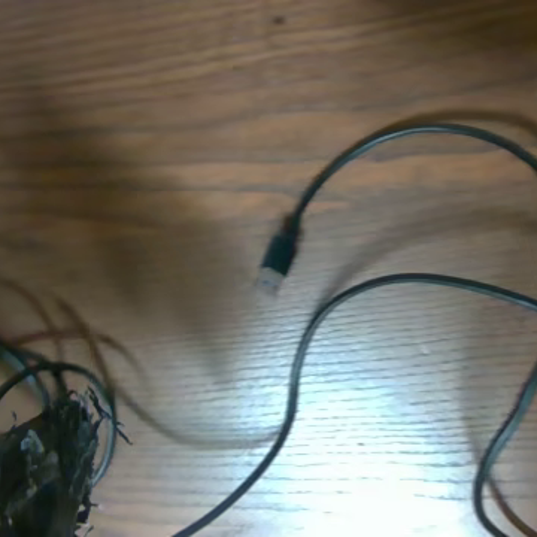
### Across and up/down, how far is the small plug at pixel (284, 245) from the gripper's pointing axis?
It's 0.8 in left and 0.8 in down.

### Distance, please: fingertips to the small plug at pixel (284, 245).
6.3 in away.

